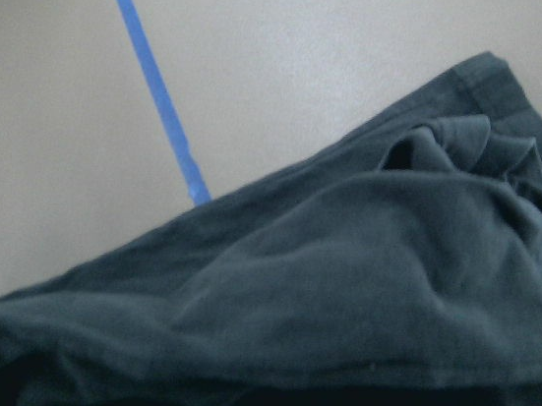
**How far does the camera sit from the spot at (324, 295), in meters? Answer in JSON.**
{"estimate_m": 0.156}

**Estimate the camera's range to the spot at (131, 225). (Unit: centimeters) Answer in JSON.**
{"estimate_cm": 25.4}

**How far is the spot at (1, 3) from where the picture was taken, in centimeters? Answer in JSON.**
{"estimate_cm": 33.3}

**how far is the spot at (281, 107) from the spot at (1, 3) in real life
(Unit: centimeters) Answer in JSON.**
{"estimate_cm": 23.1}

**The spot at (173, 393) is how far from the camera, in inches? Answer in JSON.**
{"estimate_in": 7.1}

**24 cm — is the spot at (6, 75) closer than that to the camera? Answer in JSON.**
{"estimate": false}

